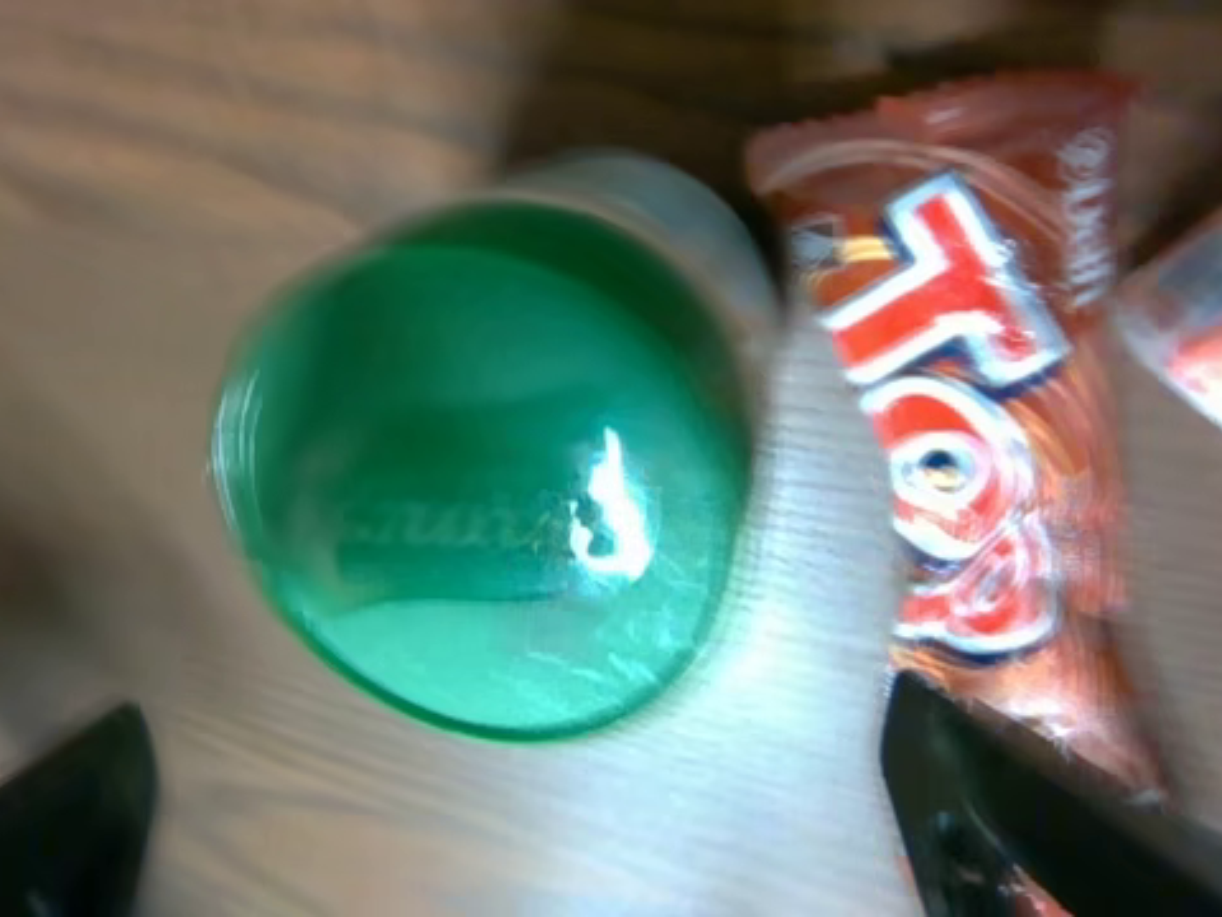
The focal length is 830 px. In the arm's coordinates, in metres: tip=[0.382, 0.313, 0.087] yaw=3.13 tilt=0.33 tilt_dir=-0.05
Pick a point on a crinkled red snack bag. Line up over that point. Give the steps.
Crinkled red snack bag: at (940, 192)
Spot straight below the gripper: (515, 720)
Error right in the picture ≈ 0.043 m
Error up in the picture ≈ 0.057 m
Picture right, in the arm's axes = (cos(yaw), sin(yaw)) = (cos(3.13), sin(3.13)) = (-1.000, 0.012)
Picture up, in the arm's axes = (-sin(yaw), cos(yaw)) = (-0.012, -1.000)
Move = error right * picture right + error up * picture up = 0.043 * (-1.000, 0.012) + 0.057 * (-0.012, -1.000) = (-0.044, -0.056) m
Goal = tip + move = (0.382, 0.313) + (-0.044, -0.056) = (0.338, 0.257) m
Distance to move = sqrt((-0.044)^2 + (-0.056)^2) = 0.071 m
Lined up to begin with (within 0.02 m)? 0.071 >= 0.02, so no
